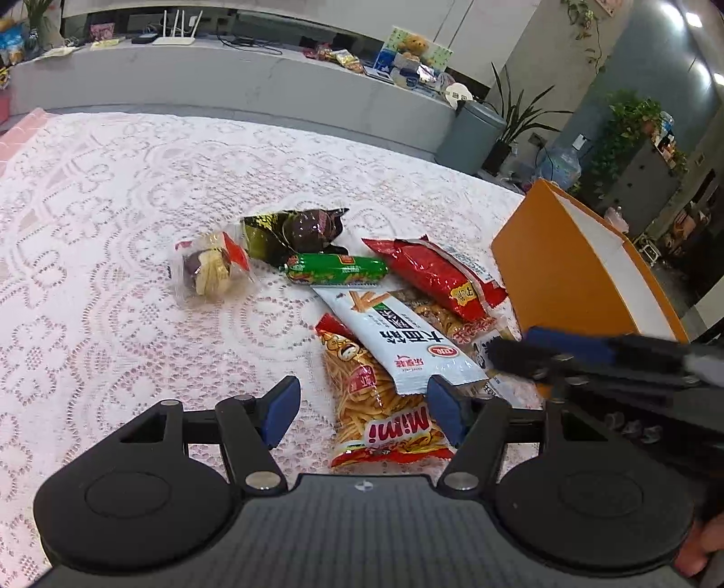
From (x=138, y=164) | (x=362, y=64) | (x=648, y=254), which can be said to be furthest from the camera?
(x=648, y=254)

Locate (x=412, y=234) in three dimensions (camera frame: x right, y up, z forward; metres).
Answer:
(0.053, 0.078, 0.371)

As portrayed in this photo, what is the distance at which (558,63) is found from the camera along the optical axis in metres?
1.52

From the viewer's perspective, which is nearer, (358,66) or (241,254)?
(241,254)

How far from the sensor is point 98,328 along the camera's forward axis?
175 mm

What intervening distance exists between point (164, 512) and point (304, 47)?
1953mm

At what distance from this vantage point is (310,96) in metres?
1.37

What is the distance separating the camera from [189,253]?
0.694ft

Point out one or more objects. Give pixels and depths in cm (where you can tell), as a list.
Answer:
- clear-wrapped cake (211,269)
- orange box (557,263): 29.5 cm
- white packet (398,339): 20.3 cm
- green sausage (337,269): 26.7 cm
- lace tablecloth (113,190)
- red packet (435,276): 27.3 cm

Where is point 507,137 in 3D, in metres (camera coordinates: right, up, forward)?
(0.875, 1.028, 1.767)

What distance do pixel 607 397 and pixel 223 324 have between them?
0.22 meters

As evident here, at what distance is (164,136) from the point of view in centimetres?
33.9

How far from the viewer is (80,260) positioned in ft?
0.65

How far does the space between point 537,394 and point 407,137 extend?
167.8 cm

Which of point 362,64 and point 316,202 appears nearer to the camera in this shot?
point 316,202

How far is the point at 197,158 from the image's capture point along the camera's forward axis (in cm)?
32.8

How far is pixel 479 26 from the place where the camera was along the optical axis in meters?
1.33

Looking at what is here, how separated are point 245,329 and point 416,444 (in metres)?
0.14
